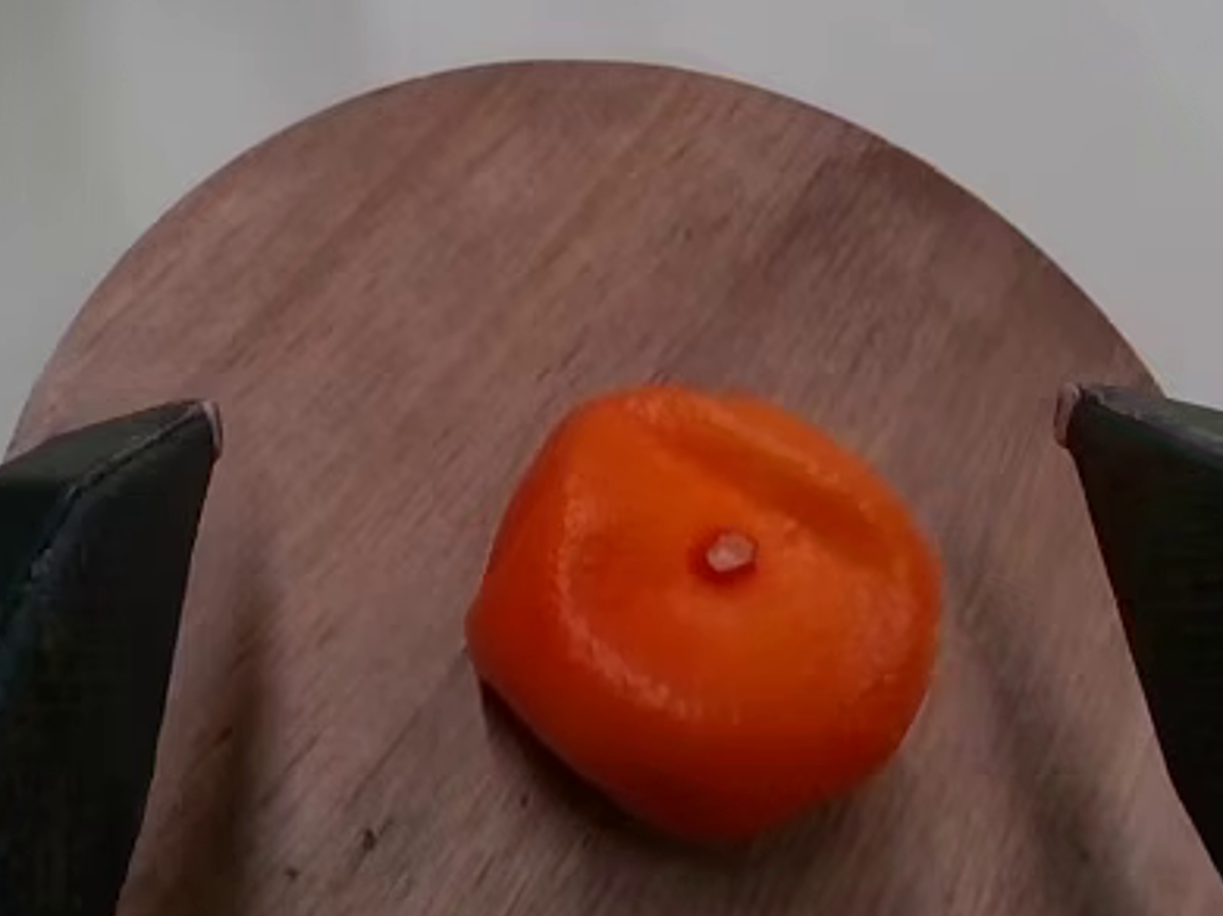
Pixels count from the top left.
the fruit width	38 millimeters
